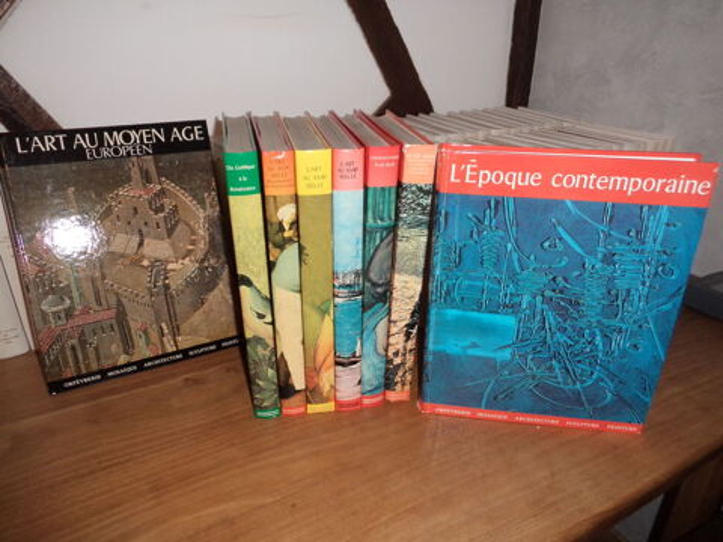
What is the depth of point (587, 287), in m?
0.54
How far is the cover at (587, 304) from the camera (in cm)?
56.0
